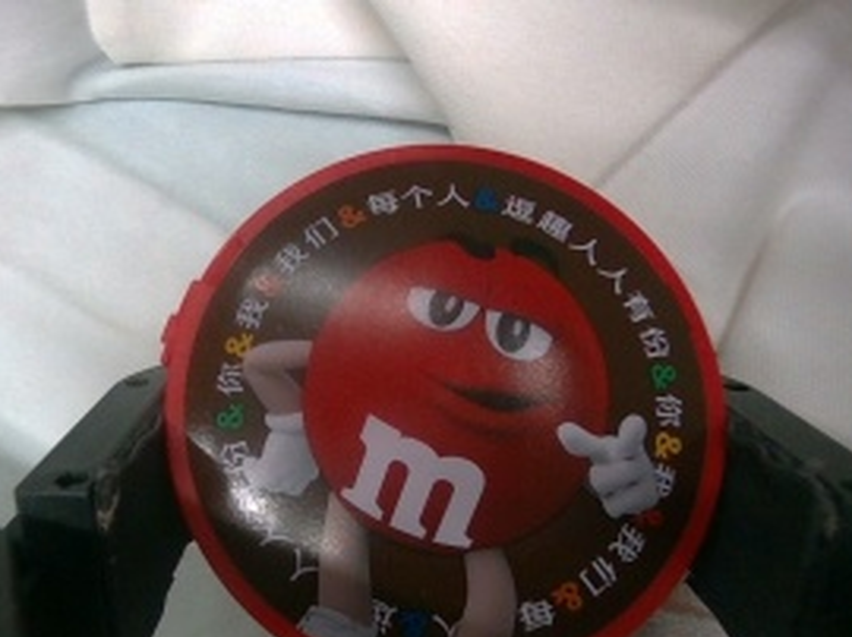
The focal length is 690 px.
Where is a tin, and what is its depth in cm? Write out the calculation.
Pixel: (452, 417)
Edges: (199, 545), (690, 299)
Size in the image = sqrt((690 - 199)^2 + (545 - 299)^2) = 549 px
Actual size: about 6.6 cm
Depth = focal length * actual size / size in the image = 690 * 6.6 / 549 = 8.3 cm
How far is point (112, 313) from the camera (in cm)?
16.7
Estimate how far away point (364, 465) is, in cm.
8.1
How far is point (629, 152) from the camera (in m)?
0.12
